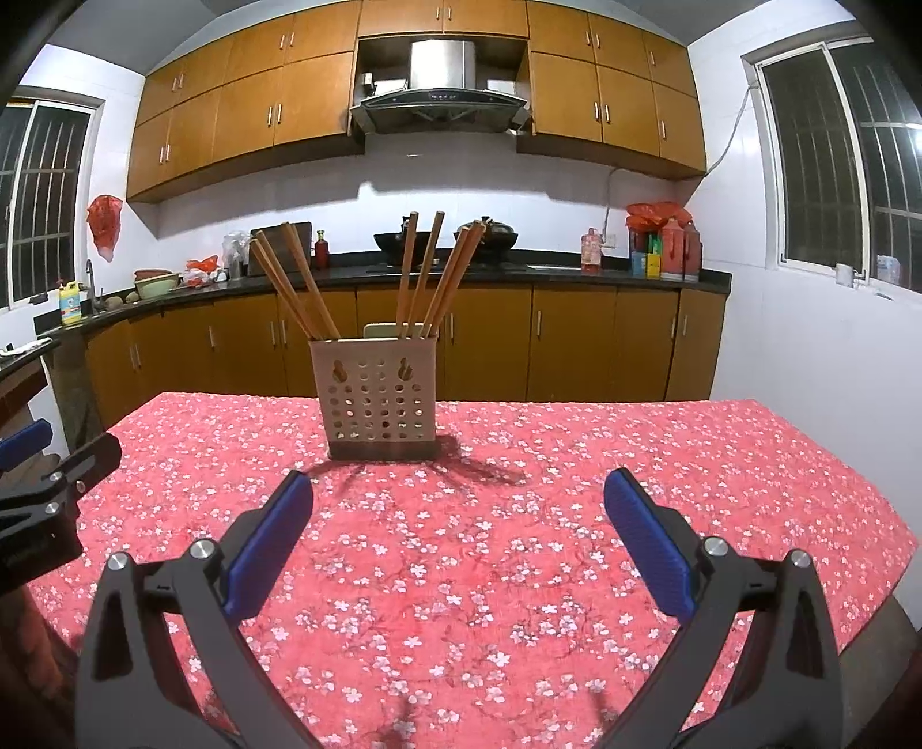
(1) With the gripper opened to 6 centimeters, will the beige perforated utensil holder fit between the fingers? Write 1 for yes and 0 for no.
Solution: 0
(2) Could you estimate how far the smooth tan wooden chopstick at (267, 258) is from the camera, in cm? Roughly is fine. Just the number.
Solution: 28
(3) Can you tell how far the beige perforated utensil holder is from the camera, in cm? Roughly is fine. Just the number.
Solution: 36
